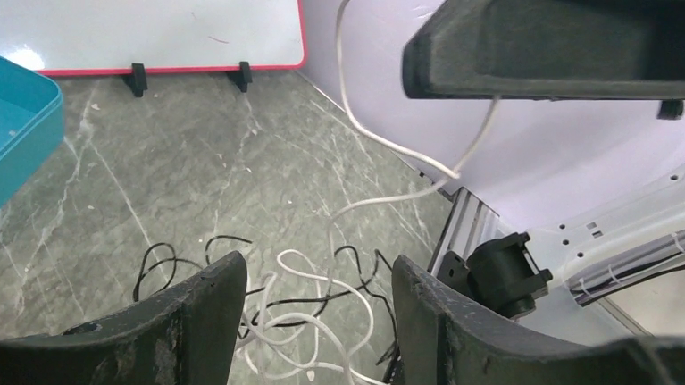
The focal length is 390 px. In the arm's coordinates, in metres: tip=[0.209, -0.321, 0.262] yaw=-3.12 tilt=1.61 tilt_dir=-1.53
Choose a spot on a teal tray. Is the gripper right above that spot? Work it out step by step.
Teal tray: pixel (10, 112)
Spot straight below the gripper: (318, 262)
Gap right in the image ≈ -0.243 m
Gap up in the image ≈ 0.245 m
Image right, in the arm's axes = (cos(yaw), sin(yaw)) = (cos(-3.12), sin(-3.12)) = (-1.000, -0.022)
Image up, in the arm's axes = (-sin(yaw), cos(yaw)) = (0.022, -1.000)
Move = gap right * image right + gap up * image up = -0.243 * (-1.000, -0.022) + 0.245 * (0.022, -1.000) = (0.248, -0.240) m
Goal = tip + move = (0.209, -0.321) + (0.248, -0.240) = (0.457, -0.561) m
Length of the move = sqrt(0.248^2 + (-0.240)^2) = 0.345 m
Lined up (within 0.02 m)? 0.345 >= 0.02, so no
